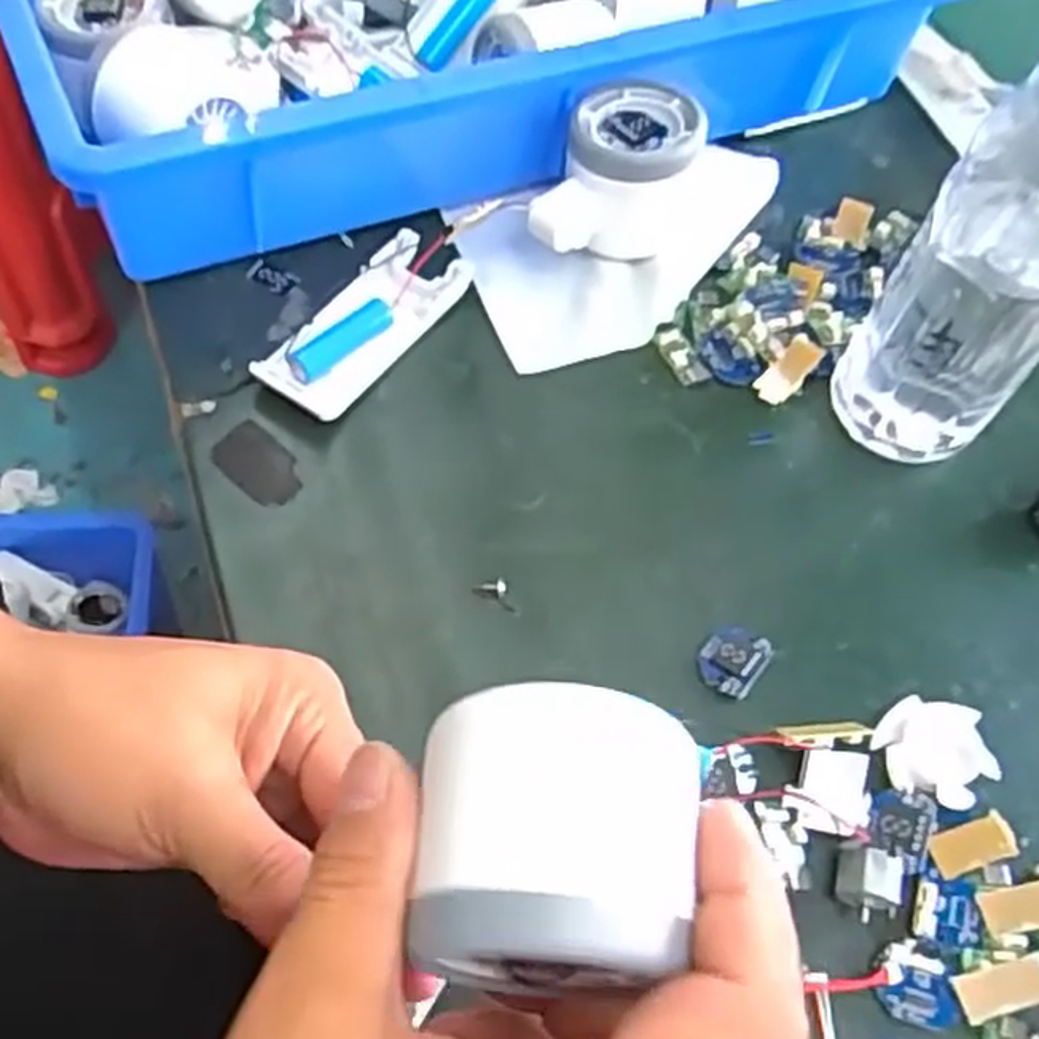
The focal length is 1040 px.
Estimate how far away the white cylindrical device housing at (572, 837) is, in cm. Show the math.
Endpoints: (552, 681), (552, 994)
Real size ~ 6.5 cm
Size in the image = 994 - 681 = 313 px
Depth = focal length * real size / size in the image = 1040 * 6.5 / 313 = 21.6 cm
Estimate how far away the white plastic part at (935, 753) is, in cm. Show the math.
Endpoints: (871, 747), (988, 747)
Real size ~ 4.2 cm
Size in the image = 988 - 871 = 117 px
Depth = focal length * real size / size in the image = 1040 * 4.2 / 117 = 37.3 cm
